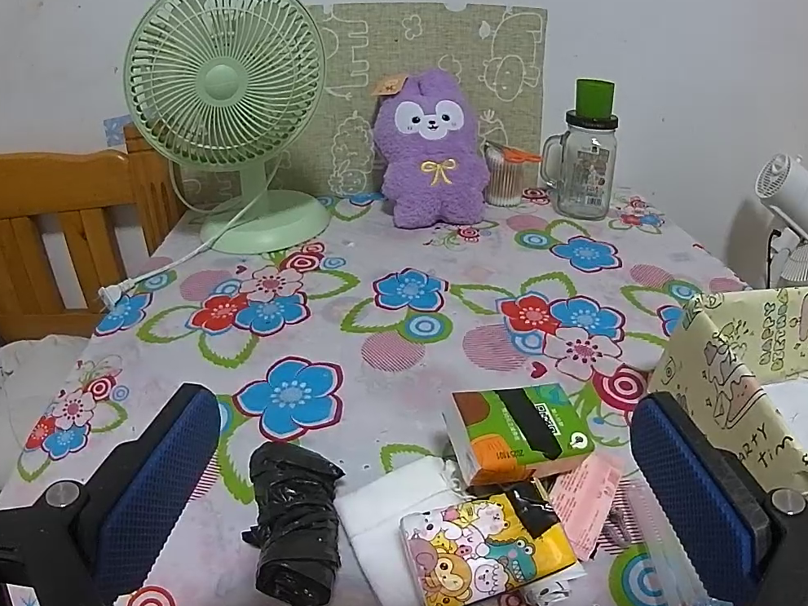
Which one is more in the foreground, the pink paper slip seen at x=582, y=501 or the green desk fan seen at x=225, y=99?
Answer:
the pink paper slip
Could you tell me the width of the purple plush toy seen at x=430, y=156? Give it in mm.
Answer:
131 mm
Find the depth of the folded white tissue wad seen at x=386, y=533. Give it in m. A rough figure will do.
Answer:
0.24 m
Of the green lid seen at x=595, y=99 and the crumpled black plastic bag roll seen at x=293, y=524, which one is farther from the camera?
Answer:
the green lid
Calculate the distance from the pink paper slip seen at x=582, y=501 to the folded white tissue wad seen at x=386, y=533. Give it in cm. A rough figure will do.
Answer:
11 cm
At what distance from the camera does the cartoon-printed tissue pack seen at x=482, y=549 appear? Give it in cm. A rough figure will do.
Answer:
20 cm
